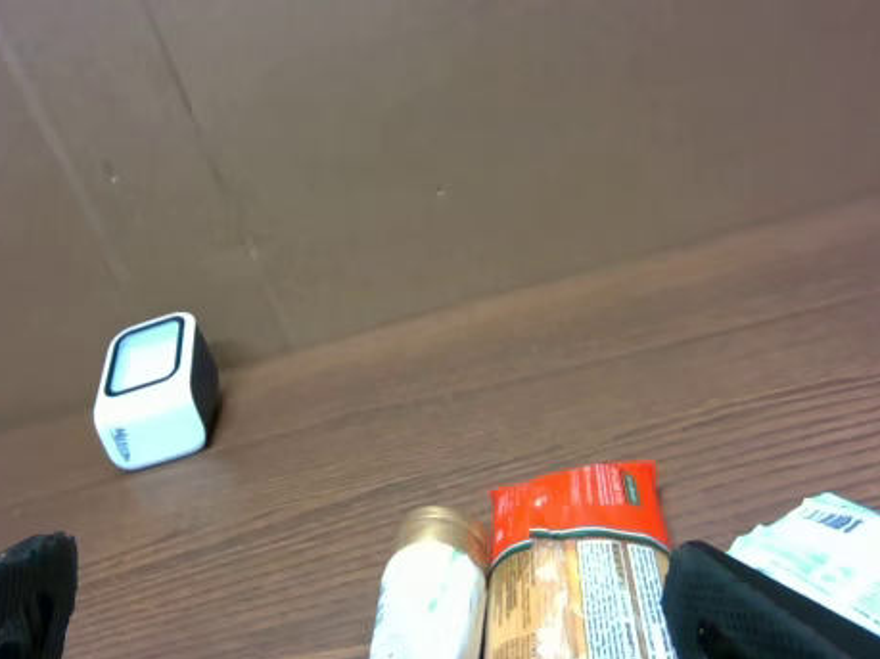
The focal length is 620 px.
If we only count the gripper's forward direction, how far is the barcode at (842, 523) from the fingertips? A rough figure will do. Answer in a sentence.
Along the gripper's pointing direction, the barcode at (842, 523) lies ahead of the fingertips by 14 cm.
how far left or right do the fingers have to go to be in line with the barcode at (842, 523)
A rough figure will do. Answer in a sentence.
To line the gripper up with the barcode at (842, 523), it needs to move 20 cm right.
